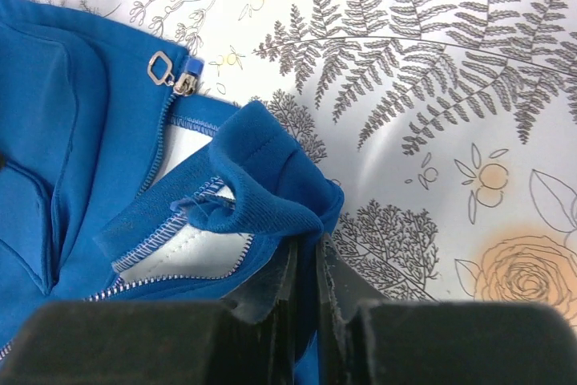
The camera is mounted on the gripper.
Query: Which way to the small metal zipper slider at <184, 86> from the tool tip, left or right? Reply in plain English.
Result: The small metal zipper slider at <184, 86> is positioned to the gripper's left.
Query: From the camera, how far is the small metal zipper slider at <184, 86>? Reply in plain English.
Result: The small metal zipper slider at <184, 86> lies at roughly 20.8 centimetres from the camera.
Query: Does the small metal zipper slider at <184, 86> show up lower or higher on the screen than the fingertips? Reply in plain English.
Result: In the image, the small metal zipper slider at <184, 86> appears higher than the fingertips.
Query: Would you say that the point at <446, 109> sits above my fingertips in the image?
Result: Yes.
